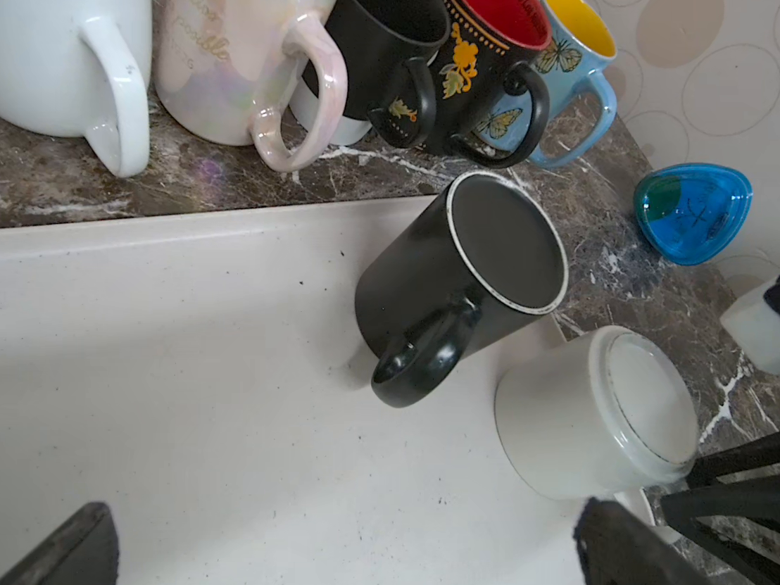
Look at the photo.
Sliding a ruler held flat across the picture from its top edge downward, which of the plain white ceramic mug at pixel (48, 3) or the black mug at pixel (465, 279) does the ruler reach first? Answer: The plain white ceramic mug
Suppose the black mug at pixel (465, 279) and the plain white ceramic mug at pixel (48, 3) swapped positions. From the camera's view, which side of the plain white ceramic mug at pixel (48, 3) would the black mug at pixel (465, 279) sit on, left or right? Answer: Left
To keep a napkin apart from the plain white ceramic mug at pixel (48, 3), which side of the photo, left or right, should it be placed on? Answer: Right
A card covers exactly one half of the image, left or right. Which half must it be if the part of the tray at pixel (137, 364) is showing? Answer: Right
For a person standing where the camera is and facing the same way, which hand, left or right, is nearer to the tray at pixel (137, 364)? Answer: Left
